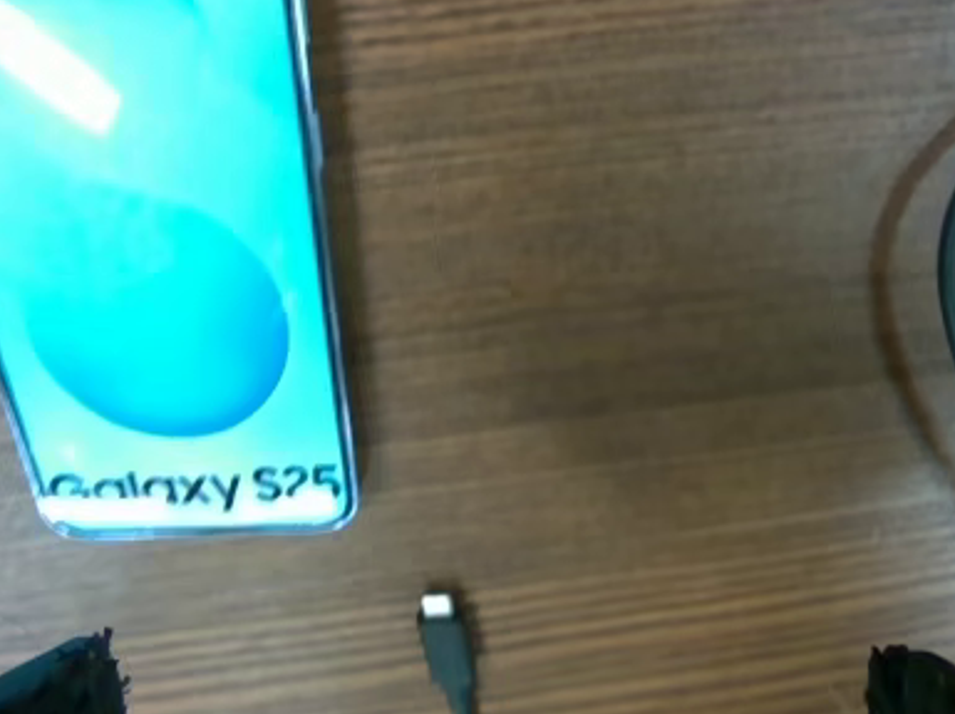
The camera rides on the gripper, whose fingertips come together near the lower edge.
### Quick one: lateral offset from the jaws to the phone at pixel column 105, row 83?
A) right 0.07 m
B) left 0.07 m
B)

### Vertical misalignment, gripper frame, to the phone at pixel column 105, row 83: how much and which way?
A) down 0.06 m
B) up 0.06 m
B)

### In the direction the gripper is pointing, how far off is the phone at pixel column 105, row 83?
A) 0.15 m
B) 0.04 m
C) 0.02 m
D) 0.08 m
D)

